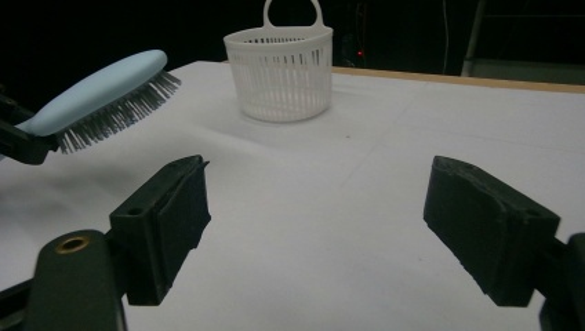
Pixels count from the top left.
Measure the straight-line distance from the basket at x=279, y=57 to the brush handle at x=112, y=83. Answer in centimeters. Answer in JSON.
=> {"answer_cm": 16}
What's the distance to the basket at x=279, y=57 from the camera position? Answer in centimeters. Answer in JSON.
=> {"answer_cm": 31}
How long is the brush handle at x=112, y=83 in reality? Answer in centimeters. Answer in JSON.
=> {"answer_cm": 12}
